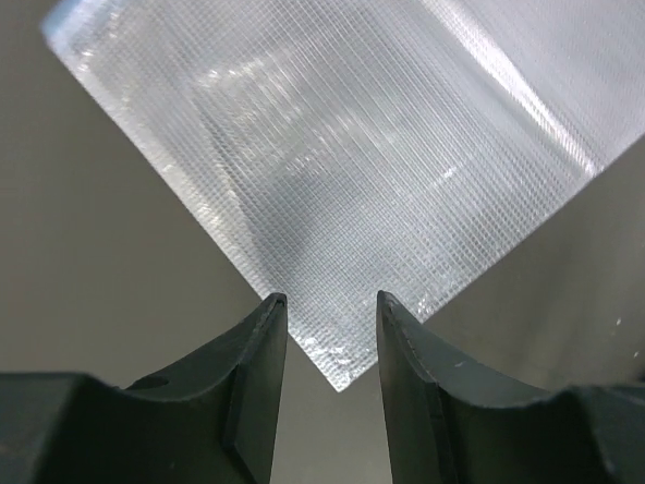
What's the camera depth reading for the spot at <391, 282>, in cm? 22.7 centimetres.
what is distance of the spot at <522, 219> to the camera
Measure in cm. 22.8 centimetres.
The spot at <299, 299> to the spot at <391, 282>, how far, in cm? 5.0 centimetres.
depth of the spot at <299, 299>
Measure in cm. 22.5 centimetres.
Tell me the distance from the camera to the spot at <490, 197>. Measure in cm. 22.8 centimetres.
How far is the spot at <490, 197> located from the spot at <593, 256>, in cm? 6.7 centimetres.
Find the distance between the spot at <165, 95> and the camera. Measure in cm. 21.9 centimetres.
how far apart the spot at <165, 95> and the spot at <382, 482>
Measure in cm. 23.6 centimetres.
